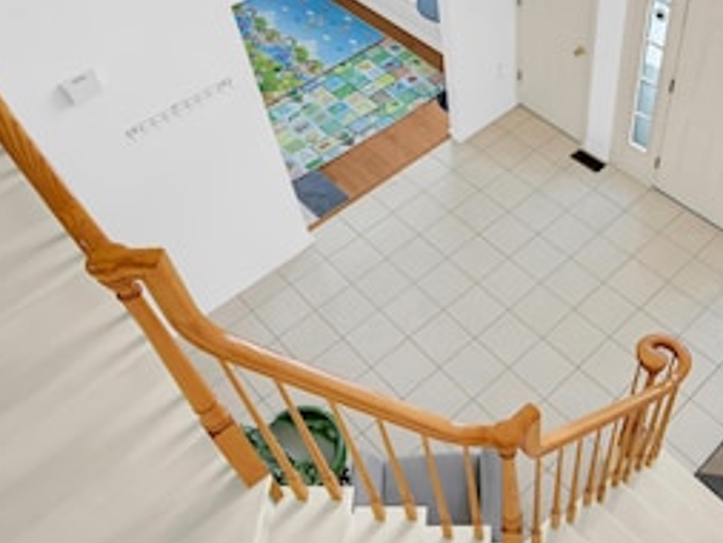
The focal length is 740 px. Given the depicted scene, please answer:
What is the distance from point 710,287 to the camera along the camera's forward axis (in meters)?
4.68

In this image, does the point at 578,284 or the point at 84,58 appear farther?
the point at 578,284

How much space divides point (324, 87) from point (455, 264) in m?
2.59

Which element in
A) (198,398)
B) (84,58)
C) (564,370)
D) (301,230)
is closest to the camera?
(198,398)

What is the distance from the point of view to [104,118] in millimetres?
4068

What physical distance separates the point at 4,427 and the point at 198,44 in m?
2.45

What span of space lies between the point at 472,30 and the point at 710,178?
81.6 inches

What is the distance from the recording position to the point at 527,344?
4.65 m

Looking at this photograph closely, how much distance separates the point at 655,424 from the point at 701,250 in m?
2.14

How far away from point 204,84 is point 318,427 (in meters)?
2.05

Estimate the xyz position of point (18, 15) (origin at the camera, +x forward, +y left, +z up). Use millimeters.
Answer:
(3487, 1474, 1155)

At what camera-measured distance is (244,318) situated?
5192mm

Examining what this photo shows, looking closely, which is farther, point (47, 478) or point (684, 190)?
point (684, 190)

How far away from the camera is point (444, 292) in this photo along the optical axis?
198 inches

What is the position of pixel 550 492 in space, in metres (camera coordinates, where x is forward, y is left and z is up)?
(3.96, -1.05, -1.18)

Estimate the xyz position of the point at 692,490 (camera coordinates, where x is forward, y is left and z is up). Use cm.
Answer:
(350, -165, -107)

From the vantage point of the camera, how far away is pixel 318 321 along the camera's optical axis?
507 centimetres

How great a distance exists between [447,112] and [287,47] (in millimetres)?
2033

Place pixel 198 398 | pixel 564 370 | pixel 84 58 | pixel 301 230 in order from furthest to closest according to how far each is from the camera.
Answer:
pixel 301 230, pixel 564 370, pixel 84 58, pixel 198 398

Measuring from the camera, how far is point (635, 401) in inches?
107

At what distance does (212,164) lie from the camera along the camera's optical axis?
4.66m

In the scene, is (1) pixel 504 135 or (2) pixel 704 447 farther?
(1) pixel 504 135

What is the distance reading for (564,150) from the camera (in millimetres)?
5747
